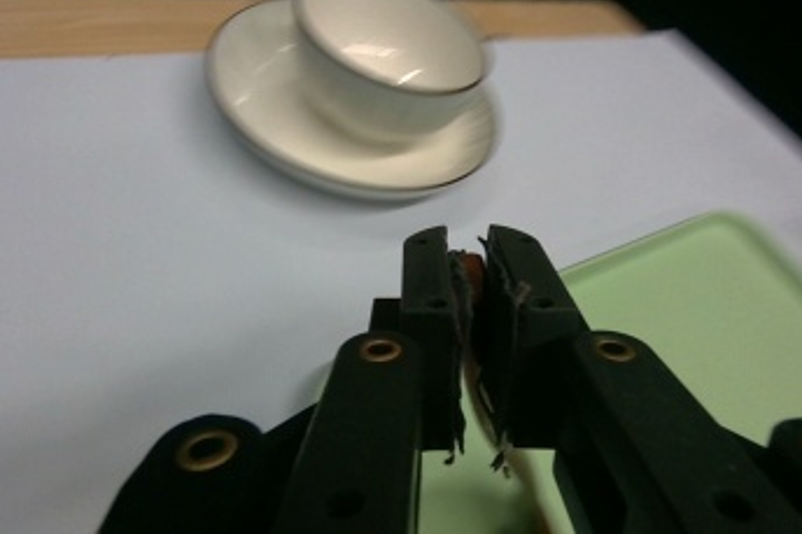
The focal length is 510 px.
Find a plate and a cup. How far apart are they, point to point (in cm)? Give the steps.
Plate: pixel (280, 127), depth ≈ 30.3 cm
Cup: pixel (392, 61), depth ≈ 32.7 cm
Gap in the image plane ≈ 8.2 cm
Depth gap = 32.7 - 30.3 = 2.4 cm
Distance = √(gap in the image plane² + depth gap²) = √(8.2² + 2.4²) = 8.5 cm
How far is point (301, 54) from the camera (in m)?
0.270
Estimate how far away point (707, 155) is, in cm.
46.9
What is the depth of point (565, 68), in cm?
47.8
